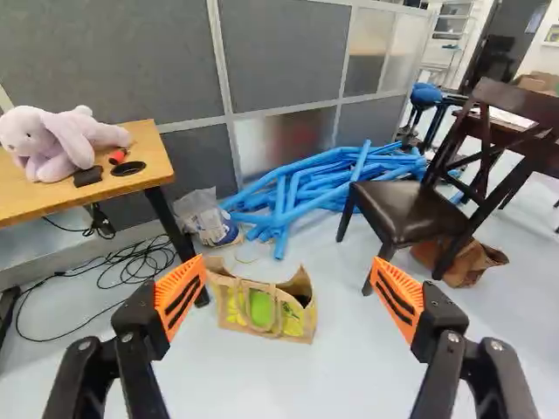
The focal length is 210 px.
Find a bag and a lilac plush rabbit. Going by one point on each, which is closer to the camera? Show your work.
Bag: pixel (268, 310), depth ≈ 88.0 cm
Lilac plush rabbit: pixel (49, 144), depth ≈ 52.7 cm
Comparison: 52.7 < 88.0
Closer: lilac plush rabbit
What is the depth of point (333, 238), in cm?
139.0
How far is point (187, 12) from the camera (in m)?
0.868
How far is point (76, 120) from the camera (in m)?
0.579
